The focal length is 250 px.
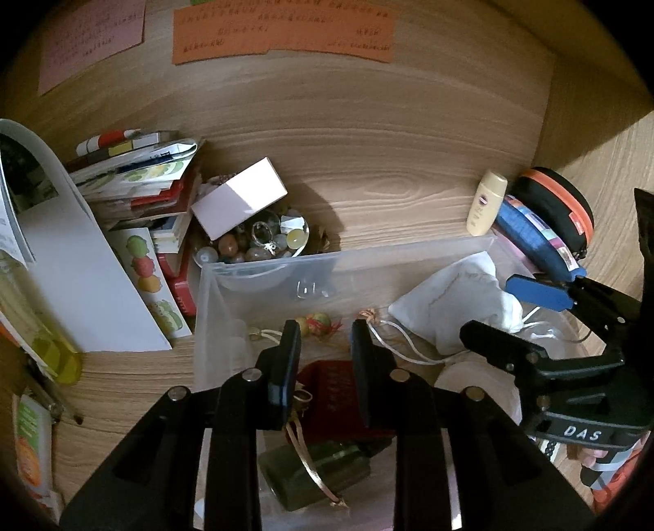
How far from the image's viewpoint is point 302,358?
184 mm

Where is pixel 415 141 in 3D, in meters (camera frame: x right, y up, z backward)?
(0.104, 0.143, -0.257)

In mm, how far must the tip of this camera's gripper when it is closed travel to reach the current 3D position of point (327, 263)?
55

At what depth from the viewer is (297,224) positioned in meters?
0.22

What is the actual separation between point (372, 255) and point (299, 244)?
65mm

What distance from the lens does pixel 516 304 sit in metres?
0.15

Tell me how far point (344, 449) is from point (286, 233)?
0.556 feet

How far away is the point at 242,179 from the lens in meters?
0.17

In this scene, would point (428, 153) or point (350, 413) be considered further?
point (428, 153)

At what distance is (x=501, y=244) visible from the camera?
19.9cm

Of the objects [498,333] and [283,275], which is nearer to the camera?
[498,333]

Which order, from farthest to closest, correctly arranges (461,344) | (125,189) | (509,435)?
(461,344) → (125,189) → (509,435)

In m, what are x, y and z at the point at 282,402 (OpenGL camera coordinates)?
(-0.014, -0.044, -0.070)

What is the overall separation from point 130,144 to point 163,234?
87mm

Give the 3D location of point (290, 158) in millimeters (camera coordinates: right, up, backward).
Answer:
(-36, 107, -237)

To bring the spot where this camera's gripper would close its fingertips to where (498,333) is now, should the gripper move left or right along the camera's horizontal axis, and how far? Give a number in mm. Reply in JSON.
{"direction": "right", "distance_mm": 91}

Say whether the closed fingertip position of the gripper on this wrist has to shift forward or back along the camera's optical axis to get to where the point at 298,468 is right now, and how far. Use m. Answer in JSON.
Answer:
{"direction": "back", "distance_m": 0.033}

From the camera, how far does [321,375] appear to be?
15.1 cm

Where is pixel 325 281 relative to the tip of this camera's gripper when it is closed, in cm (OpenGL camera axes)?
(-0.1, 2.2, -5.8)

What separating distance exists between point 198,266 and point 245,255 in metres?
0.05

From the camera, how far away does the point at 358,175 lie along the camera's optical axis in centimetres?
26.9

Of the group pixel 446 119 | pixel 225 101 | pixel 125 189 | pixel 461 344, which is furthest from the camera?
pixel 446 119

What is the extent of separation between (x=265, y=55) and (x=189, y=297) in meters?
0.22

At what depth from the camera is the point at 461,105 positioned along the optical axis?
0.757 ft

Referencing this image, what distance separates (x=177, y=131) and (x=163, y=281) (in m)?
0.14

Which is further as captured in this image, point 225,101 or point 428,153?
point 428,153

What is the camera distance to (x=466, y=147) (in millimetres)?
275
